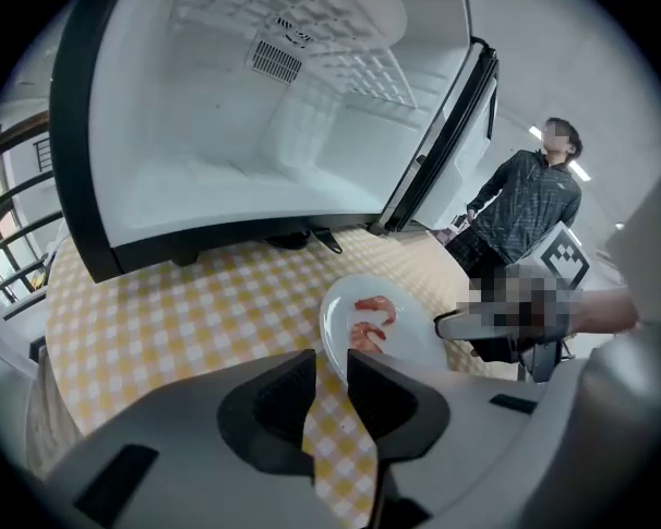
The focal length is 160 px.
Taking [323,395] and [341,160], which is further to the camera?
[341,160]

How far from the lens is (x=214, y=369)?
0.285 feet

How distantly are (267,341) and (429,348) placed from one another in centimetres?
17.2

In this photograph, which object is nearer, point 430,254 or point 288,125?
point 288,125

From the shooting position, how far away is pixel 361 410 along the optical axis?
0.252ft

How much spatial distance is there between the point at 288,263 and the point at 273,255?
0.020 m

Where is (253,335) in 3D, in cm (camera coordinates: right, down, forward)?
(-6.0, 5.5, 11.6)

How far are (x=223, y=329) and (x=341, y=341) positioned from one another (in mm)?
98

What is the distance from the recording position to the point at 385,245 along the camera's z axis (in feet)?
1.097

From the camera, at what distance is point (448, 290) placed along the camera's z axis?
308 mm

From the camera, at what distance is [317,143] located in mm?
340

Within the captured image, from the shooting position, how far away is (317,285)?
18.2 centimetres

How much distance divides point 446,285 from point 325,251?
0.945ft

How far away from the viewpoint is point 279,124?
254 millimetres

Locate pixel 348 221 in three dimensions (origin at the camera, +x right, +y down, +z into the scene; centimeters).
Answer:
(2.9, -6.9, 26.1)

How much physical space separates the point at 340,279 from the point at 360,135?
0.320 m

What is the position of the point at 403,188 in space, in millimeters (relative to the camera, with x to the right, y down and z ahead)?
(146, -155, 301)

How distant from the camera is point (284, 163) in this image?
31.8cm

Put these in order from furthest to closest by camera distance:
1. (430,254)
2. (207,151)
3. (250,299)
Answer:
1. (430,254)
2. (207,151)
3. (250,299)

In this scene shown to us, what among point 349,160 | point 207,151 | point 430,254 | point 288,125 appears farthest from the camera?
point 430,254

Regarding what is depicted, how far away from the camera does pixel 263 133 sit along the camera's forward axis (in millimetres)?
246

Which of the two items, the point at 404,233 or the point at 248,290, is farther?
the point at 404,233

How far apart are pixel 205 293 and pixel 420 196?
14.73 inches
